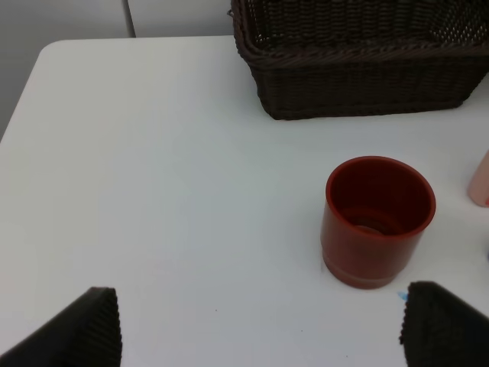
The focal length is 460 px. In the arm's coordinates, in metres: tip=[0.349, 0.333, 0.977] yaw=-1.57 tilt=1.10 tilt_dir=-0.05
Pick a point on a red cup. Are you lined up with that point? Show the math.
Red cup: at (379, 217)
Where the gripper would land if lowered straight down: below the picture
Gap right in the picture ≈ 0.143 m
Gap up in the picture ≈ 0.202 m
Picture right, in the arm's axes = (cos(yaw), sin(yaw)) = (cos(-1.57), sin(-1.57)) = (0.001, -1.000)
Picture up, in the arm's axes = (-sin(yaw), cos(yaw)) = (1.000, 0.001)
Move = gap right × picture right + gap up × picture up = 0.143 × (0.001, -1.000) + 0.202 × (1.000, 0.001) = (0.202, -0.143) m
Target = tip + move = (0.349, 0.333) + (0.202, -0.143) = (0.551, 0.190) m
Distance to move = √(0.202² + (-0.143)²) = 0.247 m
Lined up (within 0.02 m)? 0.247 ≥ 0.02, so no
